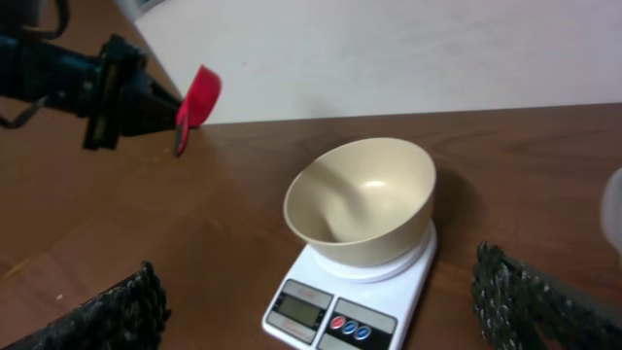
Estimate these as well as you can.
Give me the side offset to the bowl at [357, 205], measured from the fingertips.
6.1 cm right.

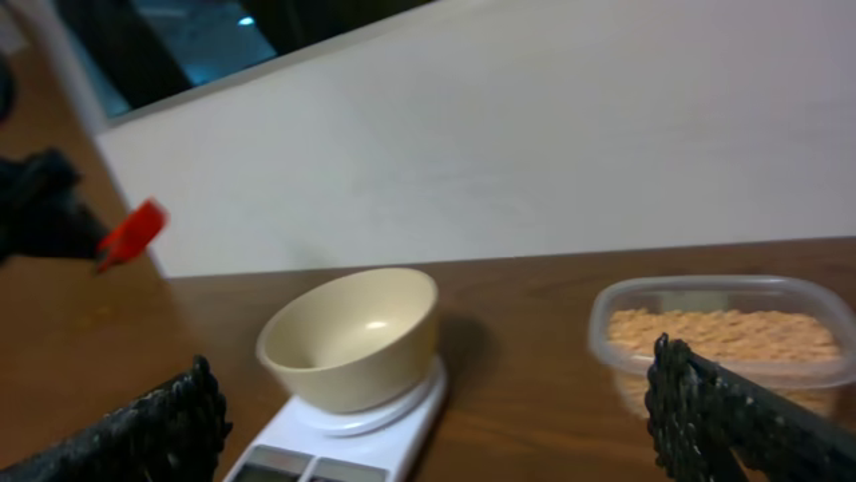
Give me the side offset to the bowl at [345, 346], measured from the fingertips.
8.5 cm left.

